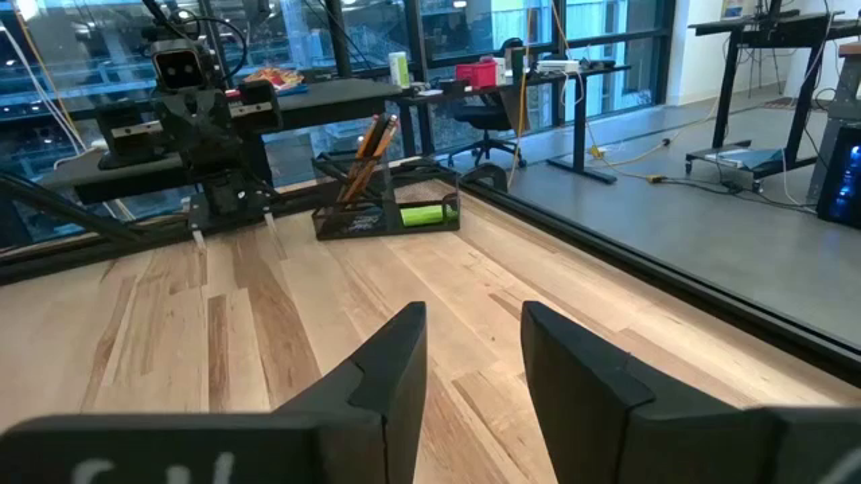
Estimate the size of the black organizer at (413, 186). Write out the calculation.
Physical size ~ 22.4 cm
Edge pixels: (321, 196), (457, 186)
Size in the image = sqrt((457 - 321)**2 + (196 - 186)**2) = 136 px
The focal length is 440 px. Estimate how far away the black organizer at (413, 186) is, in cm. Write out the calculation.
Distance = focal length * physical size / size in the image = 440 * 22.4 / 136 = 72.5 cm
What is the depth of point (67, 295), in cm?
53.2
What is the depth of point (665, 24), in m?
4.666
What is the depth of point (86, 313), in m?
0.488
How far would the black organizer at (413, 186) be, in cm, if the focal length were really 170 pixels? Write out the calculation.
Distance = focal length * physical size / size in the image = 170 * 22.4 / 136 = 28.0 cm
